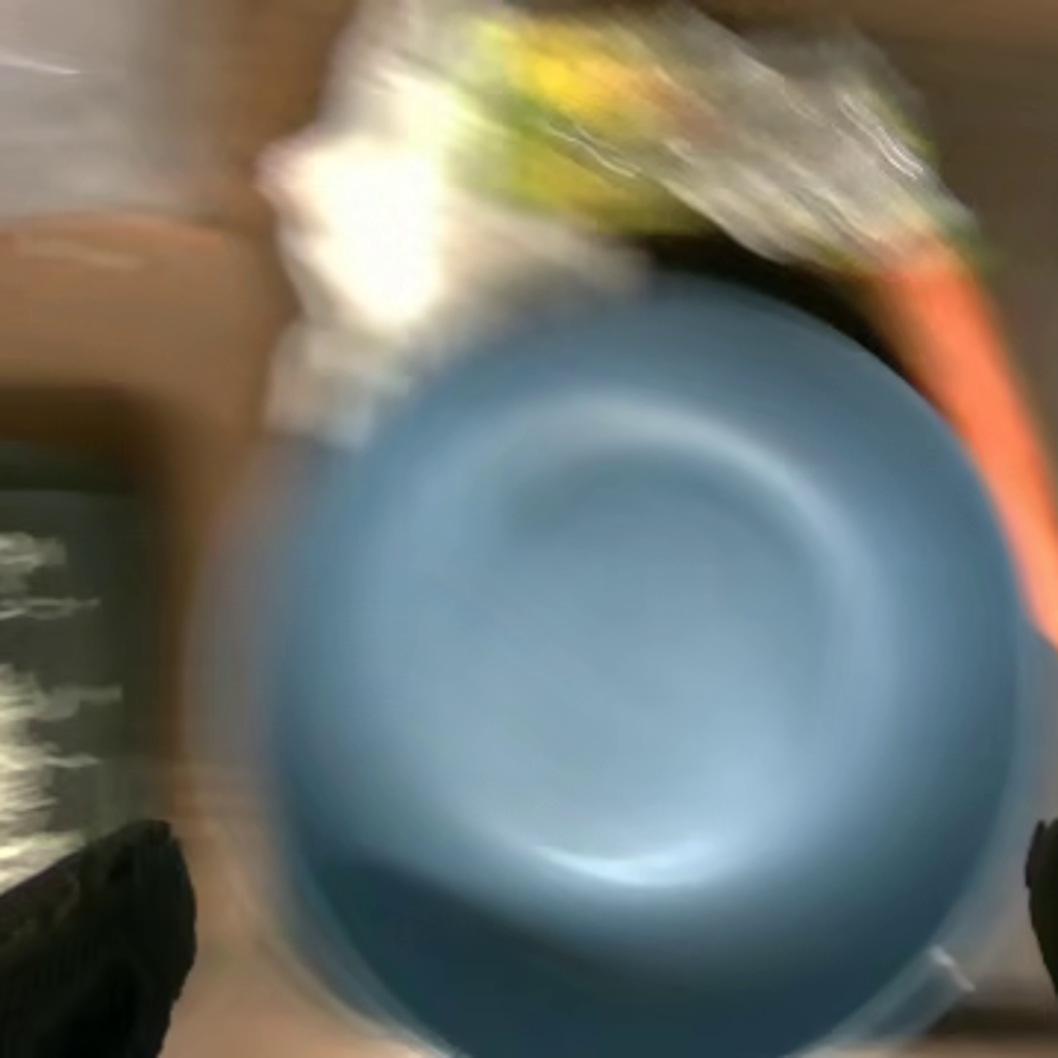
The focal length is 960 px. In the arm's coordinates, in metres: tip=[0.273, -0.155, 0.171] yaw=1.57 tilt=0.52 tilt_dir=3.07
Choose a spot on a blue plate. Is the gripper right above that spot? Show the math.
Blue plate: pixel (650, 750)
Where the gripper would land: (574, 688)
Error right in the picture ≈ 0.022 m
Error up in the picture ≈ -0.018 m
Picture right, in the arm's axes = (cos(yaw), sin(yaw)) = (cos(1.57), sin(1.57)) = (0.001, 1.000)
Picture up, in the arm's axes = (-sin(yaw), cos(yaw)) = (-1.000, 0.001)
Move = error right · picture right + error up · picture up = 0.022 · (0.001, 1.000) + (-0.018) · (-1.000, 0.001) = (0.018, 0.022) m
Target = tip + move = (0.273, -0.155) + (0.018, 0.022) = (0.291, -0.133) m
Distance to move = √(0.018² + 0.022²) = 0.028 m
Lined up (within 0.02 m)? 0.028 ≥ 0.02, so no
